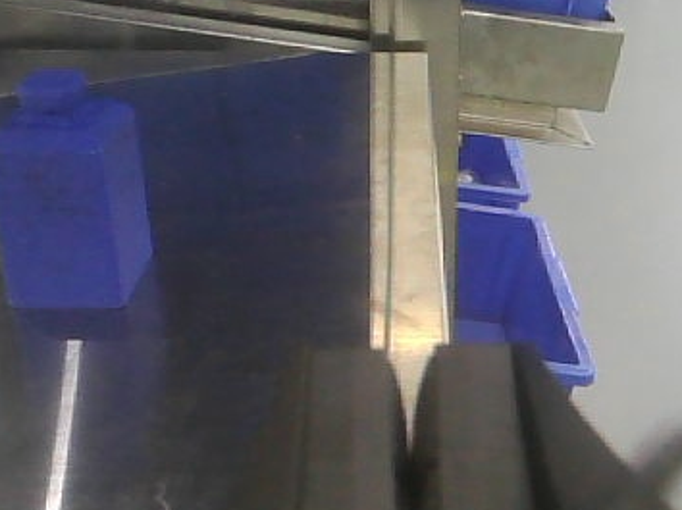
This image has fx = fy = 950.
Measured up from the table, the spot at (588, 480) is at 14 cm.
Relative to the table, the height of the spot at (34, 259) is 2 cm.
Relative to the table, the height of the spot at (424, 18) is 2 cm.
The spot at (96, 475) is 0 cm above the table.
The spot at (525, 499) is 14 cm above the table.
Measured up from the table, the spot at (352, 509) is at 14 cm.
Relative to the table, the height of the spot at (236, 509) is 14 cm.
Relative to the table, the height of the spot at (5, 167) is 6 cm.
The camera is 21 cm above the table.
